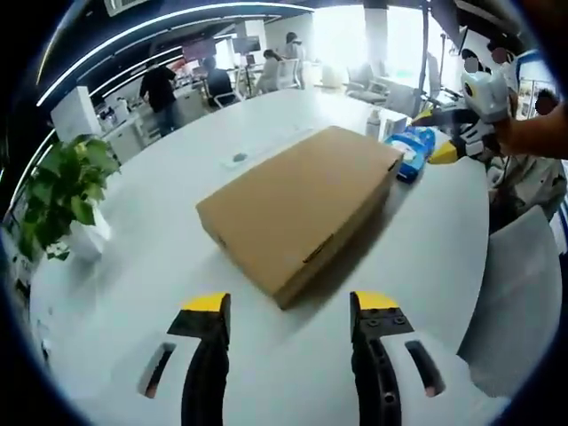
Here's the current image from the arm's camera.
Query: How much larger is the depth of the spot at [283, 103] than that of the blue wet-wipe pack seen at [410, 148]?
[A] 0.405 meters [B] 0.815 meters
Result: A
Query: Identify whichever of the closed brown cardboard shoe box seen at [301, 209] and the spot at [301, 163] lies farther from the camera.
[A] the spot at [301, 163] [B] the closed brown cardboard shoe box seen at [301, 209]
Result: A
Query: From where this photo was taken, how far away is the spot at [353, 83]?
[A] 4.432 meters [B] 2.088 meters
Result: B
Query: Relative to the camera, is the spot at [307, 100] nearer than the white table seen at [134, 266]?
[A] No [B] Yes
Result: A
